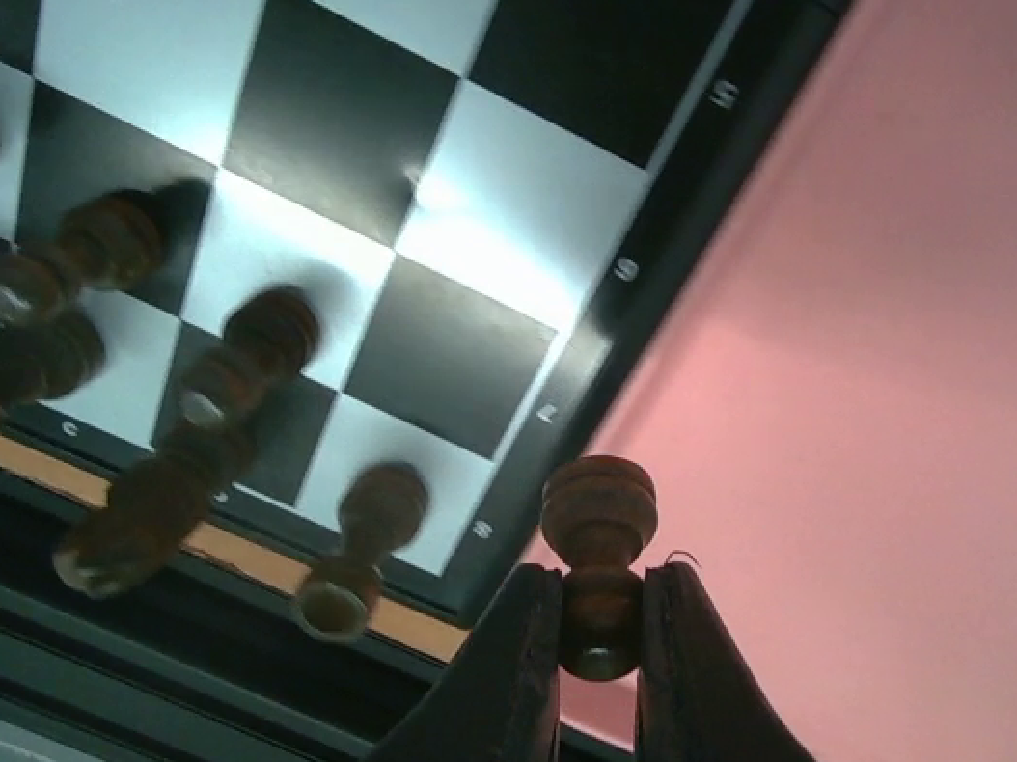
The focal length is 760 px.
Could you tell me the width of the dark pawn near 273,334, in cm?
1.3 centimeters
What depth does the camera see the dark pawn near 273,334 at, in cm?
12.9 centimeters
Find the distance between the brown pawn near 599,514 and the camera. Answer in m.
0.101 meters
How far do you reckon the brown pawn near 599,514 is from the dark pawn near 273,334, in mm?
67 millimeters
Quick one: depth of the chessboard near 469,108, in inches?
4.6 inches
